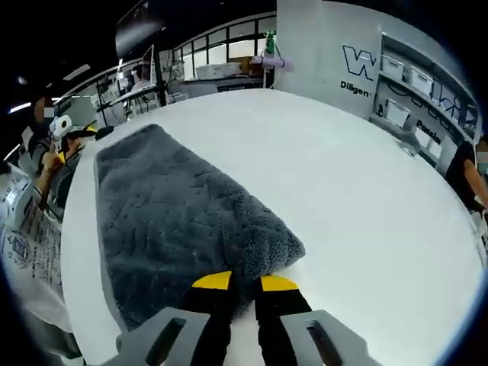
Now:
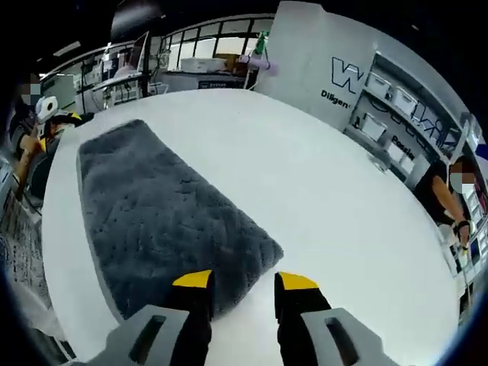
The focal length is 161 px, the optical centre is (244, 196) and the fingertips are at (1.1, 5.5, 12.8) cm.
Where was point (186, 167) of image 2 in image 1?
[200, 161]
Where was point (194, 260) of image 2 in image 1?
[208, 259]
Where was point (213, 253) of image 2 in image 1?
[223, 249]
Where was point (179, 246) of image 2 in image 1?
[191, 244]
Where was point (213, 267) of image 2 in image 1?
[228, 266]
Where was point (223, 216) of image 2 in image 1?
[236, 207]
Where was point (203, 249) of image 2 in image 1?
[216, 247]
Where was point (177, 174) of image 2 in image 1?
[191, 169]
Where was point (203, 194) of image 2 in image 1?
[216, 185]
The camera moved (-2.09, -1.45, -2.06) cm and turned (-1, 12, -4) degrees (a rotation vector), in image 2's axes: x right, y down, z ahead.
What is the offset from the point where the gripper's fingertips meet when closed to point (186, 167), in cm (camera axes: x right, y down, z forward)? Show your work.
In image 1: (200, 161)
Lens distortion: small
Without the rotation = (200, 161) rotated by (1, -12, 4) degrees = (164, 150)
Shift in x = 164 - 186 = -22 px
Pixels from centre = 164 - 244 = -80 px
Depth = (focal length * move right - pixels from centre * move ahead) / shift = (161 * (-2.09) - (-80) * (-2.06)) / (-22) = (-336.49 - 164.8) / (-22) = -501.29 / (-22) = 22.8 cm
Right of the camera ≈ -8.8 cm
Down from the camera ≈ -4.3 cm
Offset = (right, down, depth) - fingertips = (-8.8, -4.3, 22.8) - (1.1, 5.5, 12.8) = (-9.9, -9.8, 10.0) cm
Would closing now pinch that exact spot? no
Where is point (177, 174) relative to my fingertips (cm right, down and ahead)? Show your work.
In image 1: (191, 169)
Lens distortion: small
Without the rotation = (191, 169) rotated by (1, -12, 4) degrees = (152, 158)
Shift in x = 152 - 177 = -25 px
Pixels from centre = 152 - 244 = -92 px
Depth = (focal length * move right - pixels from centre * move ahead) / shift = (161 * (-2.09) - (-92) * (-2.06)) / (-25) = (-336.49 - 189.52) / (-25) = -526.01 / (-25) = 21.0 cm
Right of the camera ≈ -9.5 cm
Down from the camera ≈ -2.9 cm
Offset = (right, down, depth) - fingertips = (-9.5, -2.9, 21.0) - (1.1, 5.5, 12.8) = (-10.6, -8.4, 8.2) cm
Would closing now pinch that exact spot? no
